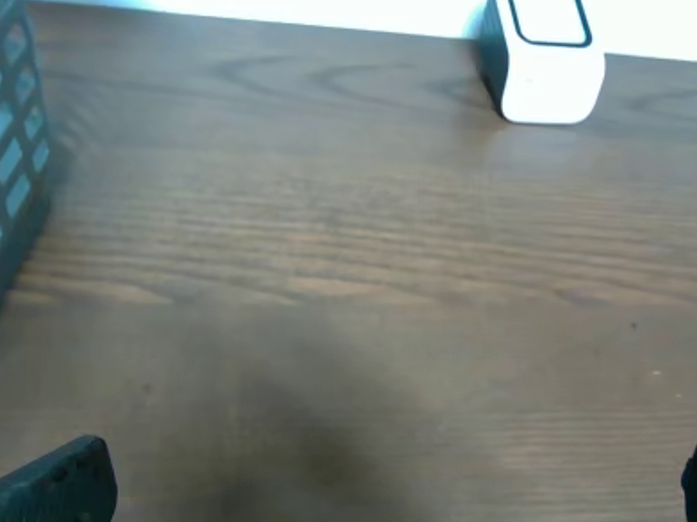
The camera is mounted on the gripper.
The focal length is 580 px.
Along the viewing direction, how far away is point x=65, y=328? 33.2 cm
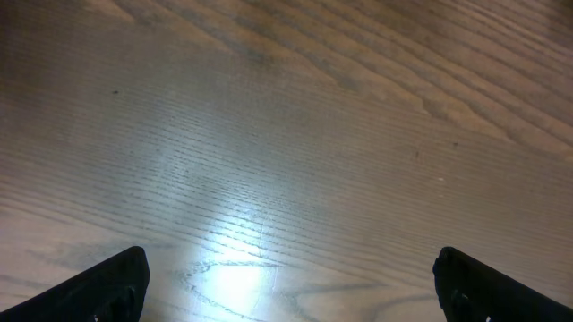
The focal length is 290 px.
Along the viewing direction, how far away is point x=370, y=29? 23.3 cm
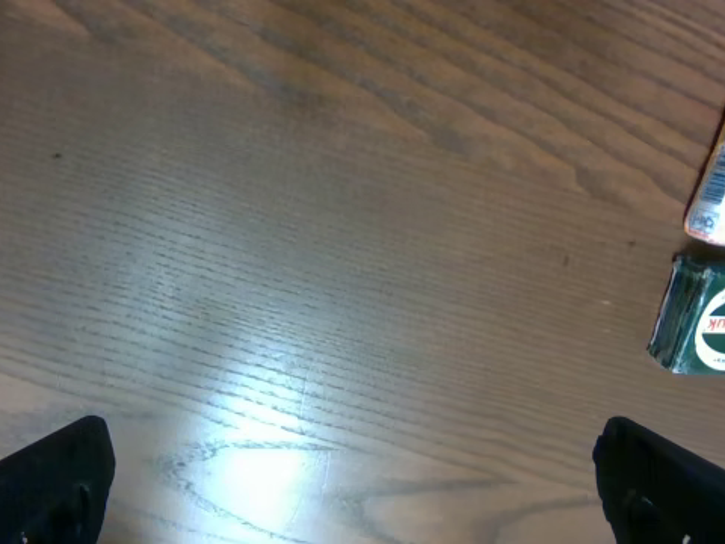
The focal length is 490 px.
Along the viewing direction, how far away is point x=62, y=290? 24.4 cm
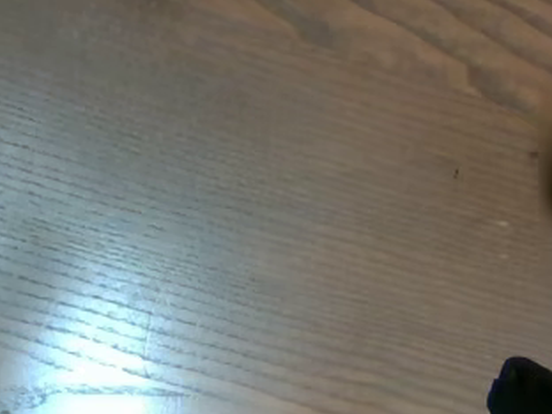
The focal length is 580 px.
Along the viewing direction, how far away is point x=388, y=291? 29.6 cm
